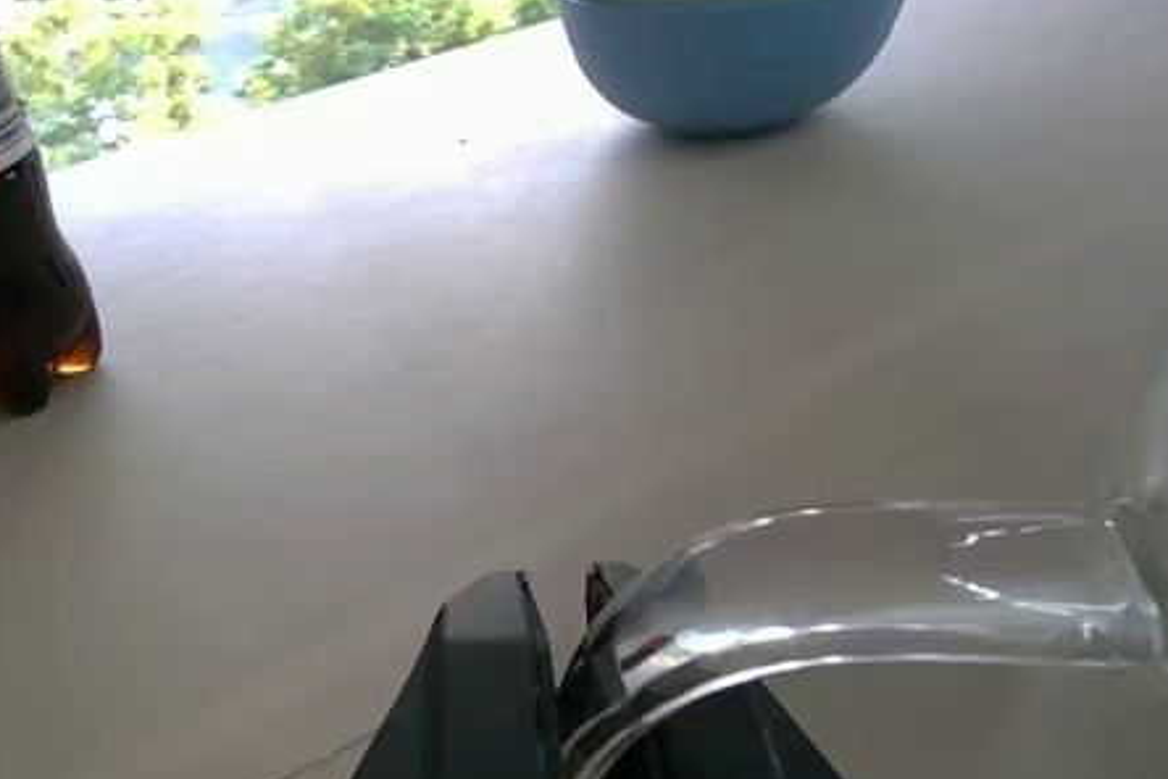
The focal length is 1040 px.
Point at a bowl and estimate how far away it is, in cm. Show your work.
Pixel: (701, 69)
Edge pixels: (582, 70), (888, 34)
Size in the image = sqrt((888 - 582)^2 + (70 - 34)^2) = 308 px
Physical size ≈ 11.3 cm
Depth = focal length * physical size / size in the image = 1040 * 11.3 / 308 = 38.2 cm
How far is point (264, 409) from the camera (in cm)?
27.5
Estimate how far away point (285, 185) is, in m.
0.416
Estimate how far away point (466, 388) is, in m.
0.268
